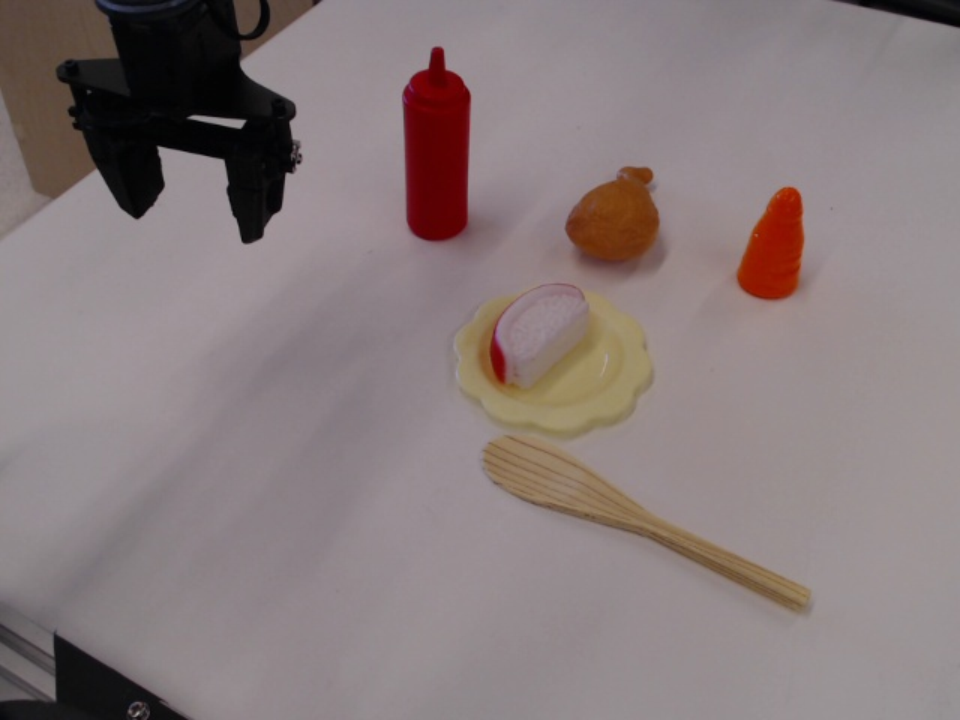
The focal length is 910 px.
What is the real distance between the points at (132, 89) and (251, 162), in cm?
5.3
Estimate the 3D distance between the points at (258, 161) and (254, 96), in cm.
2.6
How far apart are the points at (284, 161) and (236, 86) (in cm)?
3.5
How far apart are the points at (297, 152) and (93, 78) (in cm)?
8.6
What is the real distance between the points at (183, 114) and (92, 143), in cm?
5.1
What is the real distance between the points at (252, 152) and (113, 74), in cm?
6.7
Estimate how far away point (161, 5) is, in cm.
32.3
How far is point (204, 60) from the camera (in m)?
0.36
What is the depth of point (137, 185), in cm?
40.7
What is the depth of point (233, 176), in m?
0.38
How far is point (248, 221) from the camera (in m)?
0.40
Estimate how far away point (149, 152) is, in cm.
41.0
